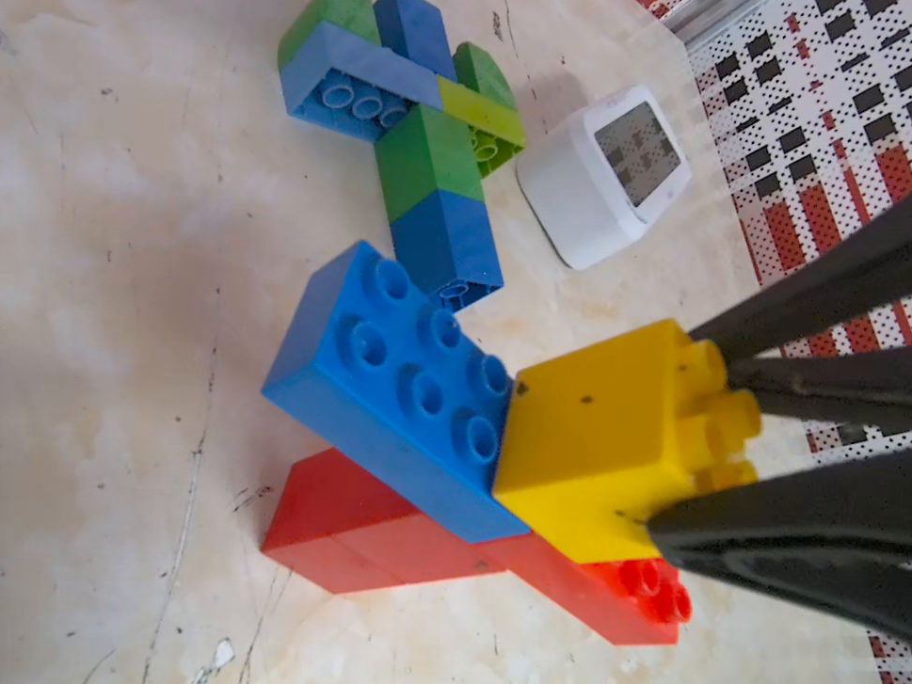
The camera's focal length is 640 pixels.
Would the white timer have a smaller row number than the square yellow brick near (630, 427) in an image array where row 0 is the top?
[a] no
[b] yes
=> b
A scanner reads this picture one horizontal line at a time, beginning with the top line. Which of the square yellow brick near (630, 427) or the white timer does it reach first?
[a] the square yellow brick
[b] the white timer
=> b
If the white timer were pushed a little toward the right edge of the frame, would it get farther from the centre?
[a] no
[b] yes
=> b
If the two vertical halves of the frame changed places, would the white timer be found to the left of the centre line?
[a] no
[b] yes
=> b
